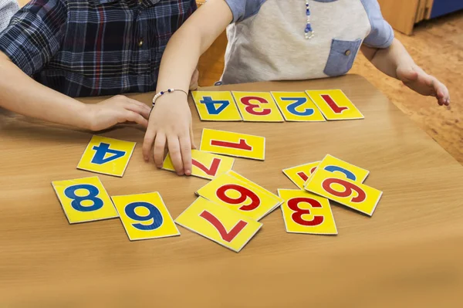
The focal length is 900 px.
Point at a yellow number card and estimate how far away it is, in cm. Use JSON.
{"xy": [219, 224], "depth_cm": 114.1}
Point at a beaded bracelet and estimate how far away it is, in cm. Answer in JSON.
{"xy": [166, 92], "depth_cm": 133.9}
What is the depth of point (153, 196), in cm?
117.6
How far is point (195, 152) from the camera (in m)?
1.27
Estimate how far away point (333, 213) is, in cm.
118.0
